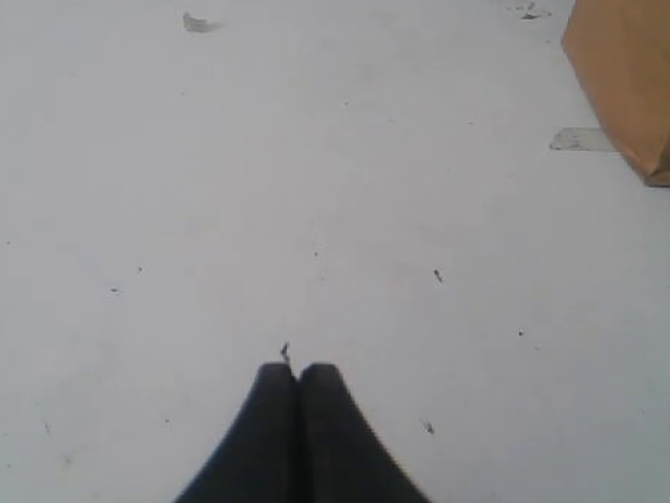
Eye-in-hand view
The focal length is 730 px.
I want to know how far the spot at pixel (x=604, y=129) is from the scrap at (x=198, y=21). Tell me briefly. About 27.1 cm apart.
From where this photo was taken, how far away is the spot at pixel (x=494, y=150)? Tell me briefly. Close to 38.9 cm.
Depth of the scrap at (x=198, y=21) from the viewer? Tell me briefly. Around 49.3 cm.
please estimate depth for the spot at pixel (x=604, y=129)
Tell me briefly. Maybe 40.1 cm.
Answer this for the image: the spot at pixel (x=127, y=11) closer to the camera than the spot at pixel (x=101, y=286)? no
For the spot at pixel (x=93, y=194) and the spot at pixel (x=539, y=85), which is farther from the camera? Answer in a sentence. The spot at pixel (x=539, y=85) sits farther back.
Tell me the distance from the camera to the spot at pixel (x=592, y=406). Tell me briefly. 27.6 cm from the camera.
